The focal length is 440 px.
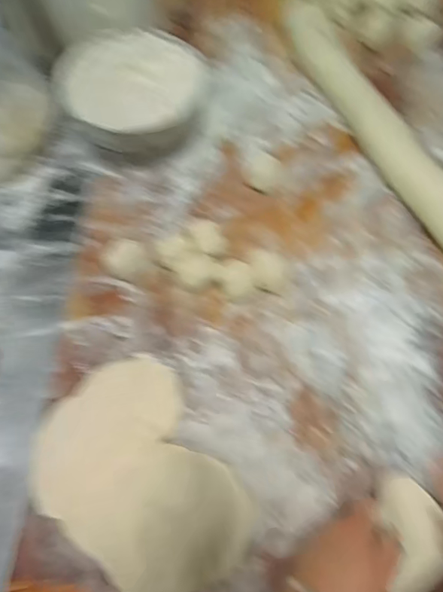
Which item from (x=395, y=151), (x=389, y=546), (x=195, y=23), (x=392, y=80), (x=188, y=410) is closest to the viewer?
(x=389, y=546)

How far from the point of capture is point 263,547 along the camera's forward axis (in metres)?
0.444

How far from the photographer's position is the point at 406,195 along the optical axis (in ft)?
1.988

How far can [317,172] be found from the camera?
63.2 cm

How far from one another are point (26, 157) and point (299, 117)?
1.358 feet

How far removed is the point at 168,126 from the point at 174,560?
526 millimetres

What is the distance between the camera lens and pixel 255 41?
74.0 centimetres

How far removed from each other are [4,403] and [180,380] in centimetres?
20.1

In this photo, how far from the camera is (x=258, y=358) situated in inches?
20.53

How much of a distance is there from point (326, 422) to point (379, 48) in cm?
60.7

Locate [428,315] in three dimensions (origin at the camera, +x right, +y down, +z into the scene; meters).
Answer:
(0.250, 0.024, 0.537)

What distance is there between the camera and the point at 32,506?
465 millimetres

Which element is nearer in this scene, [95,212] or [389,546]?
[389,546]

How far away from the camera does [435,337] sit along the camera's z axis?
524 mm

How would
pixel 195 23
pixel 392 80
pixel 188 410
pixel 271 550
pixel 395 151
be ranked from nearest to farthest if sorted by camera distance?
pixel 271 550
pixel 188 410
pixel 395 151
pixel 392 80
pixel 195 23

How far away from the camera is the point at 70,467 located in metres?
0.469

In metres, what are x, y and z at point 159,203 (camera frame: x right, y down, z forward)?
(-0.087, -0.129, 0.620)

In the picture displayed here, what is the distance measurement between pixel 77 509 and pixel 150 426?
10.6cm

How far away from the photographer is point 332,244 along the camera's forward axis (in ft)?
1.913

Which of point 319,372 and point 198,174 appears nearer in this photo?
point 319,372

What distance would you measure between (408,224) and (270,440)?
339mm

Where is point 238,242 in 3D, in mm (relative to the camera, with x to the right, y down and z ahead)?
(23, -70, 582)

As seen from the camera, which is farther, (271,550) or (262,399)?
(262,399)
